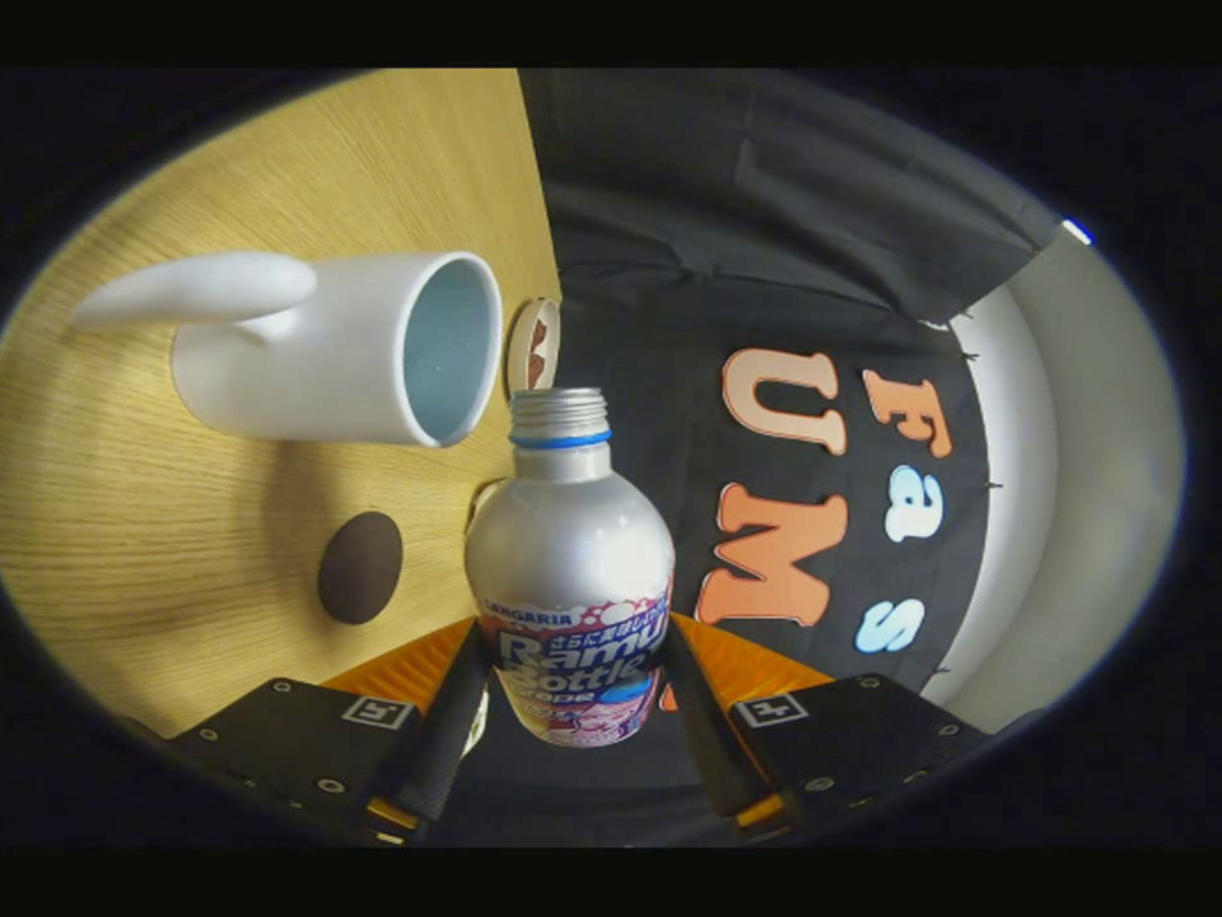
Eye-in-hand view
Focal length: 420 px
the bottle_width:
5.8 cm
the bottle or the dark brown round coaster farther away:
the dark brown round coaster
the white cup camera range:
8.6 cm
